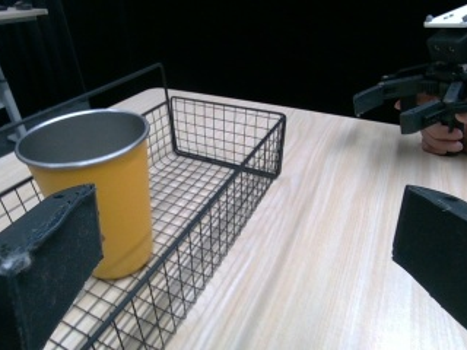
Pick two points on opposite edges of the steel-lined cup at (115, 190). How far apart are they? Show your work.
Real span ≈ 12.1 cm
Edges: (66, 115), (151, 246)
Span in the image = √((151 − 66)² + (246 − 115)²) = 156 px
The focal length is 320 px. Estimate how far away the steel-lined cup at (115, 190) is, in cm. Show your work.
Distance = focal length × real span ÷ span in the image = 320 × 12.1 ÷ 156 = 24.8 cm
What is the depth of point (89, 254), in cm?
8.0
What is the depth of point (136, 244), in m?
0.24
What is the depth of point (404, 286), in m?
0.24
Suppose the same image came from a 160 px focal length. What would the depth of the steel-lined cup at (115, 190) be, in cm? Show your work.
Distance = focal length × real span ÷ span in the image = 160 × 12.1 ÷ 156 = 12.4 cm
